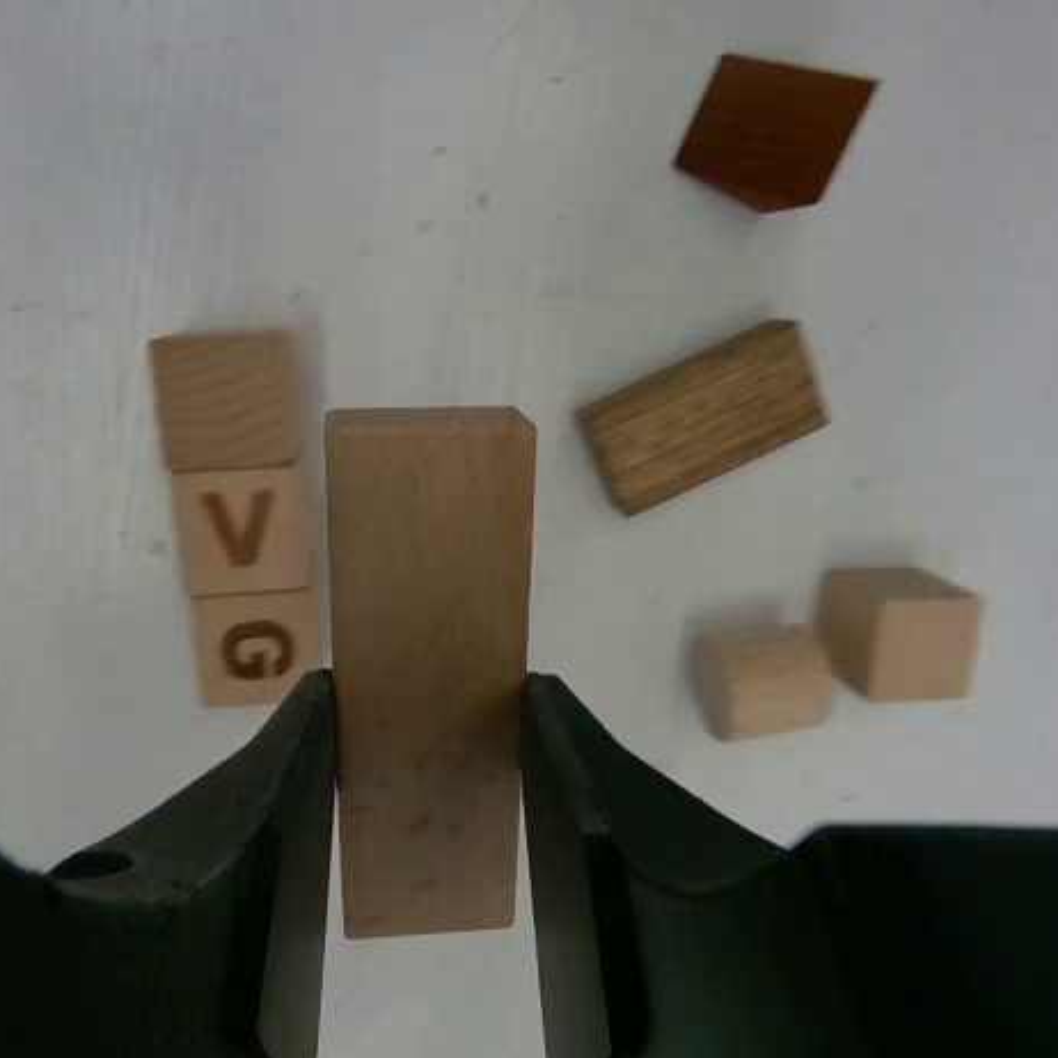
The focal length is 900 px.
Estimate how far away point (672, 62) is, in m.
0.219
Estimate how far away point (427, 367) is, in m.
0.234
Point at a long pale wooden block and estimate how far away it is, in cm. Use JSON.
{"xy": [429, 619], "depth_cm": 13.5}
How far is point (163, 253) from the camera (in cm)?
22.0
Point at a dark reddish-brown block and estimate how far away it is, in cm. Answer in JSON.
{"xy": [772, 131], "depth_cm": 21.5}
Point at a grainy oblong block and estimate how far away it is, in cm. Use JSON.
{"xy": [704, 415], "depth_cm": 23.1}
